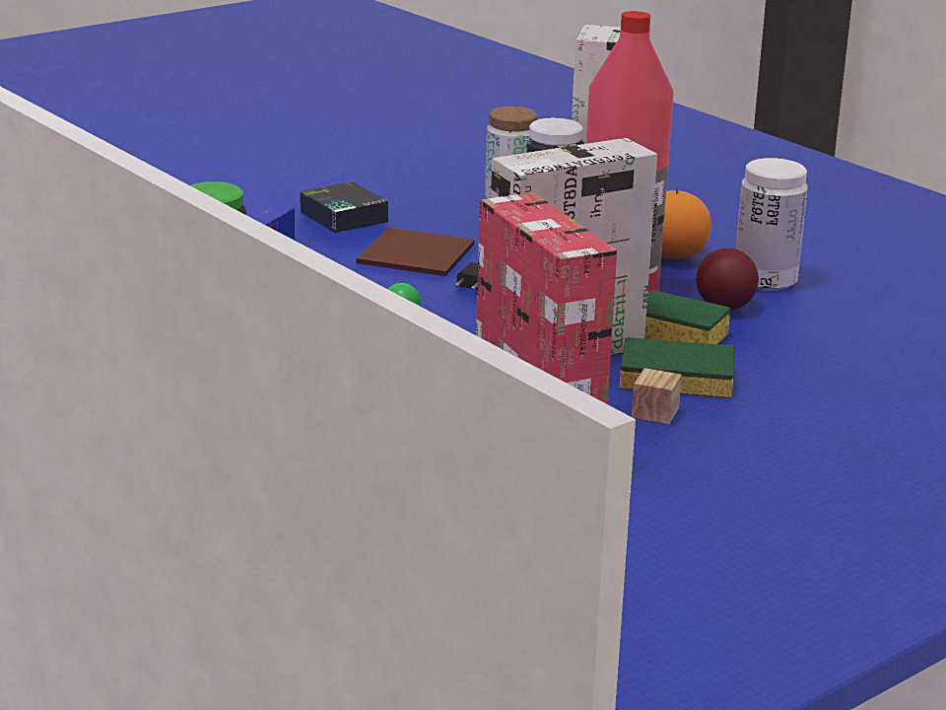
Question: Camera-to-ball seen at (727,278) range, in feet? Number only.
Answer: 6.3

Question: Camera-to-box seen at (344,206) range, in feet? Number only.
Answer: 7.0

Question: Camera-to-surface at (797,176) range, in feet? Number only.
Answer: 6.4

